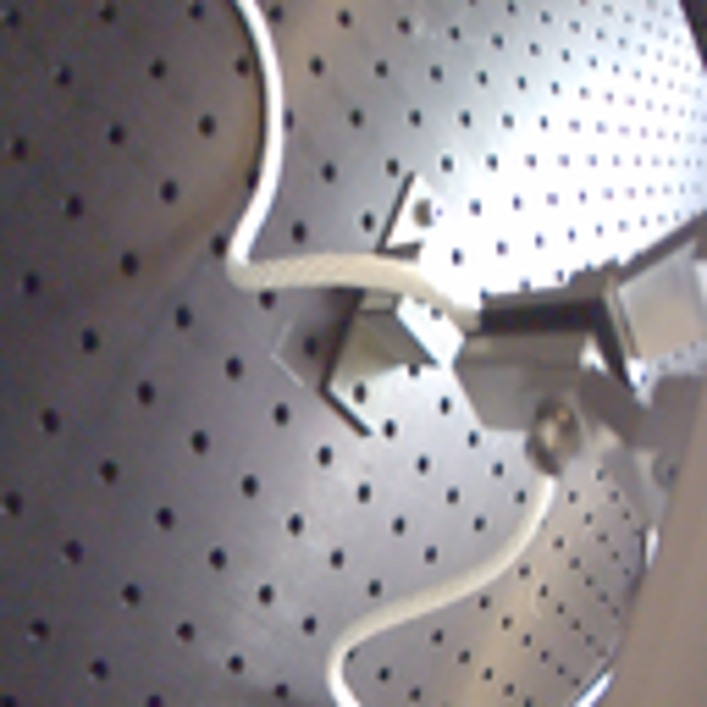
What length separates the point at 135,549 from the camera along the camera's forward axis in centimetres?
19.4

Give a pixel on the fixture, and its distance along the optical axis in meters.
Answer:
[372, 317], 0.240 meters

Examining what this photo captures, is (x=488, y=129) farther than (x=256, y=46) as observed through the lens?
Yes

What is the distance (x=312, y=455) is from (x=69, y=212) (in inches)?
4.71

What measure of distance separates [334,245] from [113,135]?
9.7cm

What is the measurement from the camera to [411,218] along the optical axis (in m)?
0.262

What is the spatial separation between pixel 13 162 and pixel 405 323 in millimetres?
152

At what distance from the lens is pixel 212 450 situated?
21.2 centimetres

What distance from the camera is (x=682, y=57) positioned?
0.469 metres

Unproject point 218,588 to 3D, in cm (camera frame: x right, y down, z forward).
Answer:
(-5.4, 6.7, 21.3)

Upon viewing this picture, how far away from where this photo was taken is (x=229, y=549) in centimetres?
21.6

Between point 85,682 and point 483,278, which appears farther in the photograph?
point 483,278

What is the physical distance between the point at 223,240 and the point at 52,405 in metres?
0.079

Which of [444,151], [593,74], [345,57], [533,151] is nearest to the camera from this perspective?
[345,57]

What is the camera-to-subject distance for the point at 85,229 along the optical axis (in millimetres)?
182

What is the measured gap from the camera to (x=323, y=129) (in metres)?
0.237

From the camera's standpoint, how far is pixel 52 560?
17.6 centimetres

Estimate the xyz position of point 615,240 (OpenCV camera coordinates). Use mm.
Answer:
(182, -63, 380)
